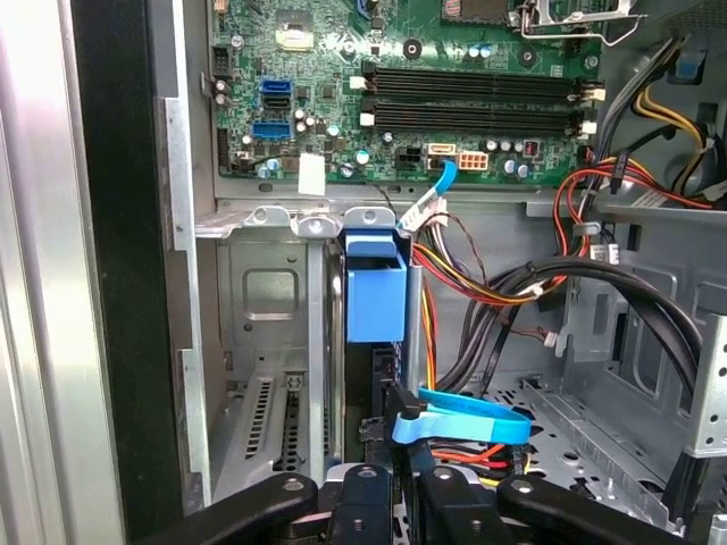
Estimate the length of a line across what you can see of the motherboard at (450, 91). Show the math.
Physical size ≈ 24.6 cm
Edge pixels: (211, 88), (602, 94)
Size in the image = √((602 − 211)² + (94 − 88)²) = 391 px
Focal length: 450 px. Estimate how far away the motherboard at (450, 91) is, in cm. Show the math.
Distance = focal length × physical size ÷ size in the image = 450 × 24.6 ÷ 391 = 28.3 cm
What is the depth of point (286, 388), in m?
0.301
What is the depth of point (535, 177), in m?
0.312
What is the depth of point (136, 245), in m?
0.134
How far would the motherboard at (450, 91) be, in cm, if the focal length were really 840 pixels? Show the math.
Distance = focal length × physical size ÷ size in the image = 840 × 24.6 ÷ 391 = 52.8 cm
